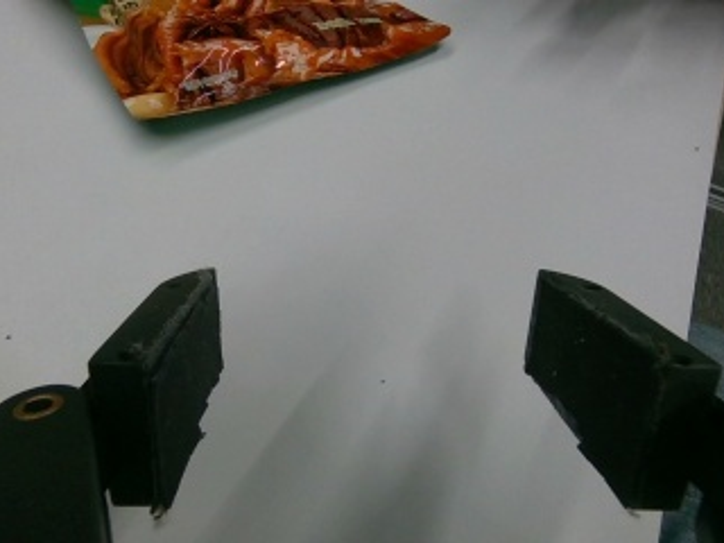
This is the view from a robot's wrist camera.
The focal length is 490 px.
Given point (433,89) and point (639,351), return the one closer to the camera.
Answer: point (639,351)
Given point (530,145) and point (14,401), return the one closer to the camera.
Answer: point (14,401)
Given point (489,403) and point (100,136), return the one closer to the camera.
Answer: point (489,403)
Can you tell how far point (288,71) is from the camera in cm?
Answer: 21.8 centimetres
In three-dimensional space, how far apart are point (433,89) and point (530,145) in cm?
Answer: 5.4 centimetres
